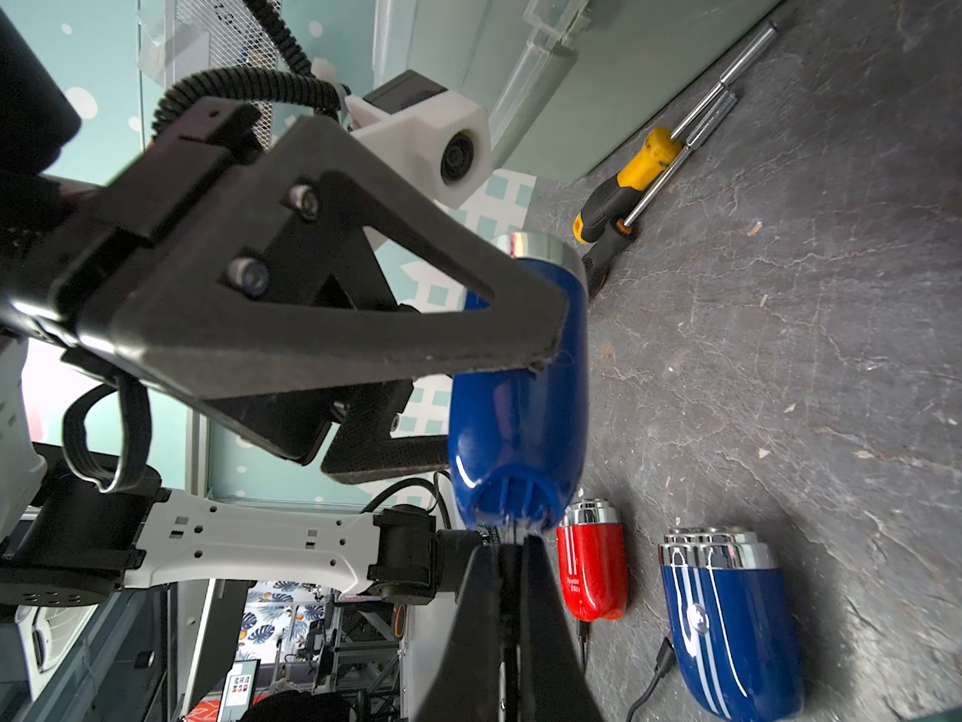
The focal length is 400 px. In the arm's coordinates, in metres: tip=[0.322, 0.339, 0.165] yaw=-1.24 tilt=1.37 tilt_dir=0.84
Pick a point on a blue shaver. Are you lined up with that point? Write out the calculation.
Blue shaver: pixel (519, 387)
Spot straight below the gripper: (901, 598)
Error right in the picture ≈ 0.026 m, after correcting for the viewing angle (in raw pixels, the point is left of the landing spot)
Error up in the picture ≈ 0.033 m
Picture right, in the arm's axes = (cos(yaw), sin(yaw)) = (cos(-1.24), sin(-1.24)) = (0.325, -0.946)
Picture up, in the arm's axes = (-sin(yaw), cos(yaw)) = (0.946, 0.325)
Move = error right × picture right + error up × picture up = 0.026 × (0.325, -0.946) + 0.033 × (0.946, 0.325) = (0.040, -0.014) m
Goal = tip + move = (0.322, 0.339) + (0.040, -0.014) = (0.362, 0.325) m
Distance to move = √(0.040² + (-0.014)²) = 0.042 m
Lined up (within 0.02 m)? 0.042 ≥ 0.02, so no
